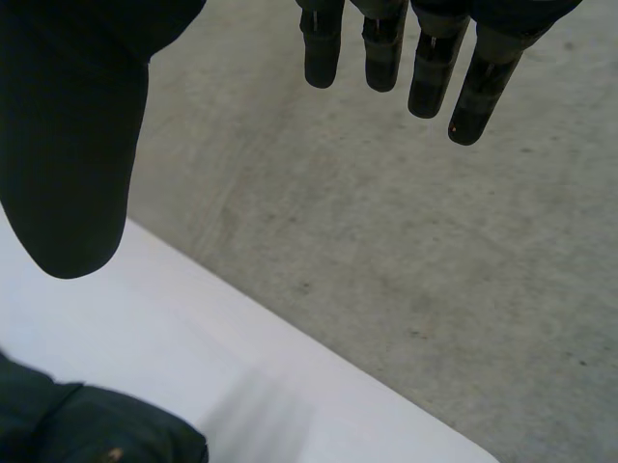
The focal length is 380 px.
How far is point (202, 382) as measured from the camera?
452mm

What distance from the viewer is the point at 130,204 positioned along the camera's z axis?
744 mm

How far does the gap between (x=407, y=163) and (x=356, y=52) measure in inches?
7.75

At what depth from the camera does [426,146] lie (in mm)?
598

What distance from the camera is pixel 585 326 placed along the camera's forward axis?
56.4 centimetres

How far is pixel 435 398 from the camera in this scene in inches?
25.18

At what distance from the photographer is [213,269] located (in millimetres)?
715

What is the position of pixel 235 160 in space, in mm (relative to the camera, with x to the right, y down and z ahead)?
(-126, -121, 681)

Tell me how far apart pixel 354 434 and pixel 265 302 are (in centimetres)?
27.3

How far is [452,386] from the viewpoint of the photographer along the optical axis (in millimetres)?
630

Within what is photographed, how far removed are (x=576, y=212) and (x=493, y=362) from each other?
26.2 cm

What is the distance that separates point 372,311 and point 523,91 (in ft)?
1.351

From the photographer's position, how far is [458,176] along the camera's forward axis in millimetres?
590

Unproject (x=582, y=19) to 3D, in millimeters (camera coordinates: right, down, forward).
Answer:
(385, -290, 524)

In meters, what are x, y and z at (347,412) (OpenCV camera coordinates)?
(0.060, 0.265, 0.544)

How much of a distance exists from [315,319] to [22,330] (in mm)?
427

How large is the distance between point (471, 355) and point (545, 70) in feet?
1.466

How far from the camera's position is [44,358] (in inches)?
14.66
